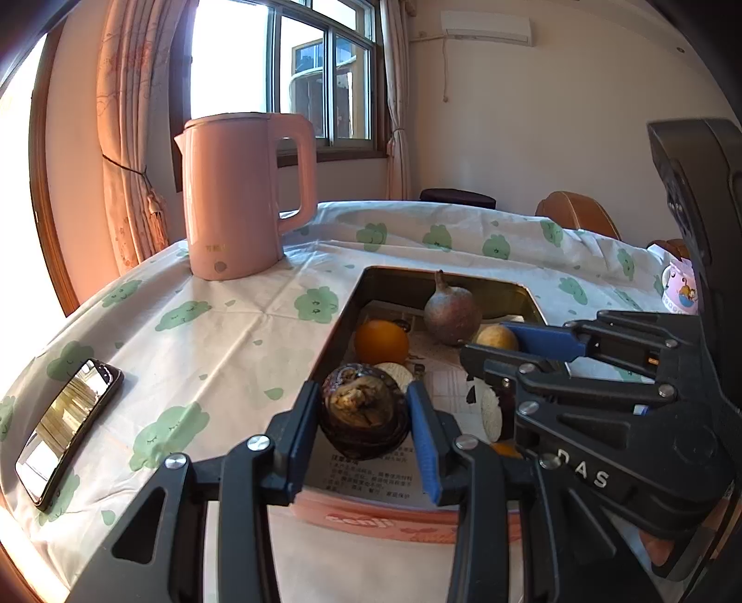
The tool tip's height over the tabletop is 4.3 cm.
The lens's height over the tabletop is 14.5 cm.
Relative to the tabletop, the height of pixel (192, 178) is 13.5 cm.
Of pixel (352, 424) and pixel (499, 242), pixel (499, 242) is lower.
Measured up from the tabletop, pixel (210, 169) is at 14.0 cm.
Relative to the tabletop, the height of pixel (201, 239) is 5.4 cm.
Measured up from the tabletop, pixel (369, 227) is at 2.6 cm.
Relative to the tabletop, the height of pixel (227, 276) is 0.0 cm.
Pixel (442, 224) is 3.5 cm above the tabletop.
